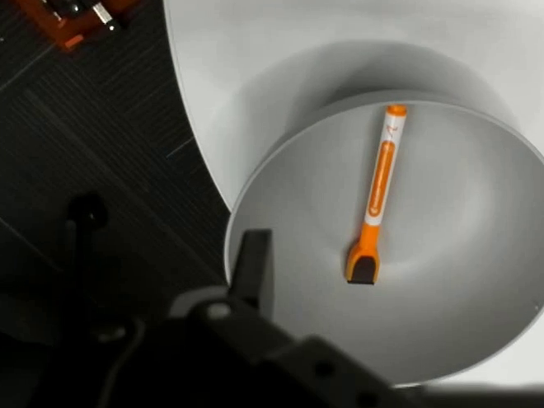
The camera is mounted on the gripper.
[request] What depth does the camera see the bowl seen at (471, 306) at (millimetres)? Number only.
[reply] 343
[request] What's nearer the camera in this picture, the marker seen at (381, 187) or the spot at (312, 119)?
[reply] spot at (312, 119)
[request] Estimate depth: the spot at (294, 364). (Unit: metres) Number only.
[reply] 0.093
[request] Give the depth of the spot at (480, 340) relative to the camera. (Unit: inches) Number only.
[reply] 13.0
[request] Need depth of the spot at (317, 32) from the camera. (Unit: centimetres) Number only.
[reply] 30.3
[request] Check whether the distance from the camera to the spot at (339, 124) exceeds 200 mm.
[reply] Yes.
